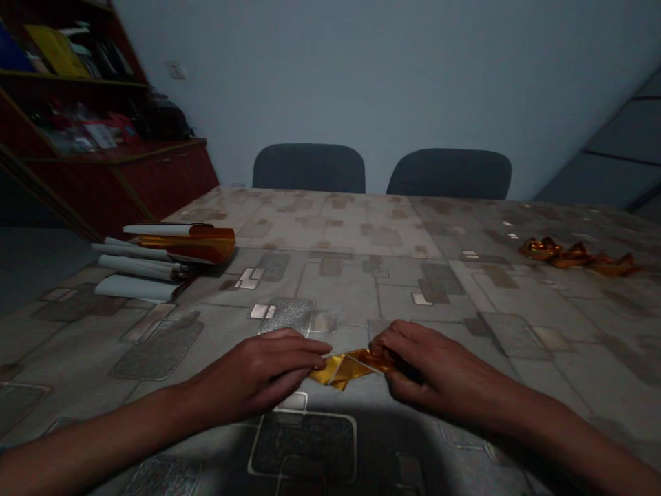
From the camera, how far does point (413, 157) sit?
2.271 ft

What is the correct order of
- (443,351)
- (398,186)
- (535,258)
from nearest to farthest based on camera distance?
(443,351), (535,258), (398,186)

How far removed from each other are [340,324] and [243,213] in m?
0.446

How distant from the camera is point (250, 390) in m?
0.184

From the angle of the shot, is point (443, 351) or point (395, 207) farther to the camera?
point (395, 207)

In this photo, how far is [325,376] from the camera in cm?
23.5

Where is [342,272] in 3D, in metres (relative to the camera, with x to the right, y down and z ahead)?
(0.020, 0.057, 0.389)

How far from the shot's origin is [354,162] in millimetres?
724

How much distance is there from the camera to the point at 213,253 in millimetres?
389

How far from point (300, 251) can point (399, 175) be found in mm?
541

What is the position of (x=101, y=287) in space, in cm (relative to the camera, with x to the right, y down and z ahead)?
(-35.0, 8.0, 32.8)

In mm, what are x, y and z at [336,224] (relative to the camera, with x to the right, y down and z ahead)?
(14, -80, 542)

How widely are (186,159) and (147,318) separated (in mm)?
1482

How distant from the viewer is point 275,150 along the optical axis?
0.697m

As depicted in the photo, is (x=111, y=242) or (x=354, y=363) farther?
(x=111, y=242)

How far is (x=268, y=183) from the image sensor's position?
0.734 metres

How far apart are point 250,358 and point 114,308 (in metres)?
0.256

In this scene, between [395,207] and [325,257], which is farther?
[395,207]

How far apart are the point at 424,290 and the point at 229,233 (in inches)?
14.33

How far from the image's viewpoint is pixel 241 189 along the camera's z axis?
71.8 cm

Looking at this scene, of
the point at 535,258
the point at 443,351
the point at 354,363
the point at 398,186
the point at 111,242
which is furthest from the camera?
the point at 398,186

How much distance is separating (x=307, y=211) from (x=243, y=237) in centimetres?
20.4

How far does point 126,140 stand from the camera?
1278mm
